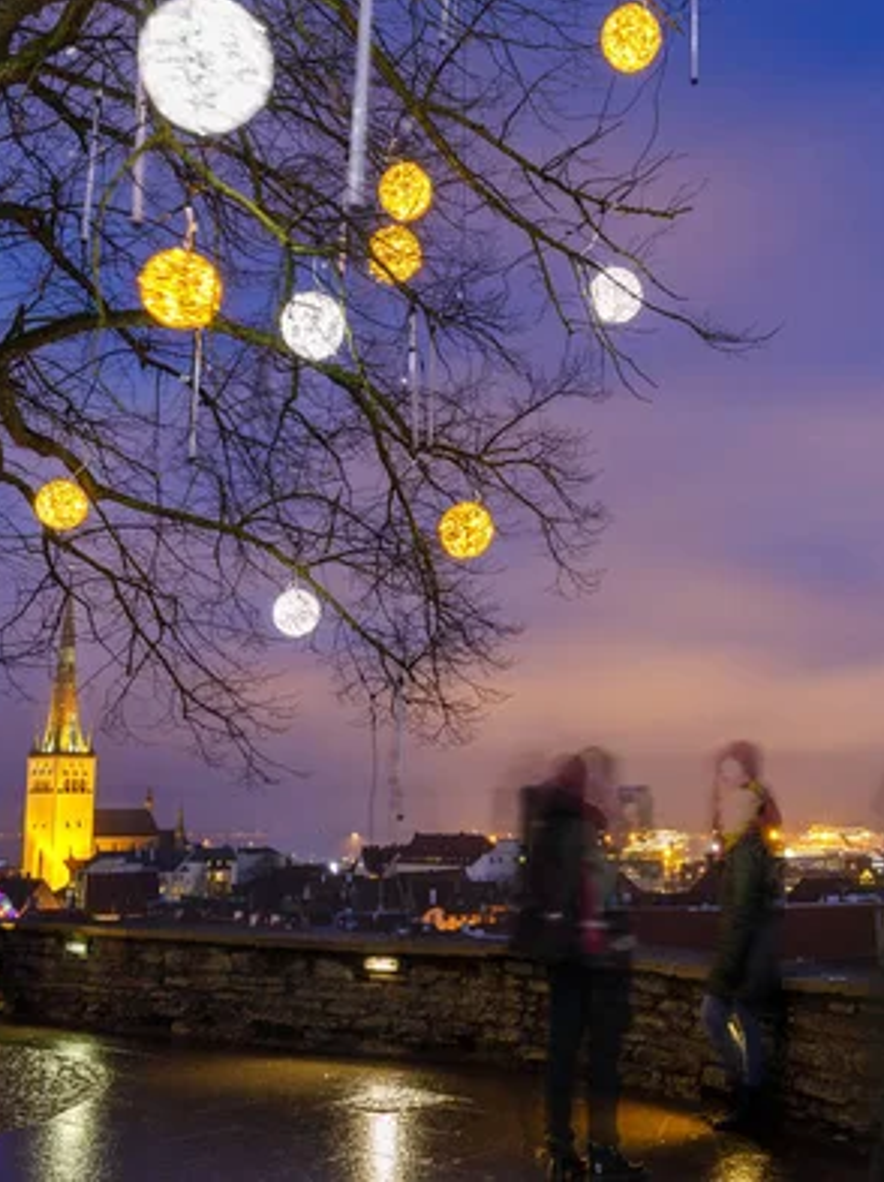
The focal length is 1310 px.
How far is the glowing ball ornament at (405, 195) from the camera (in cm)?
718.4
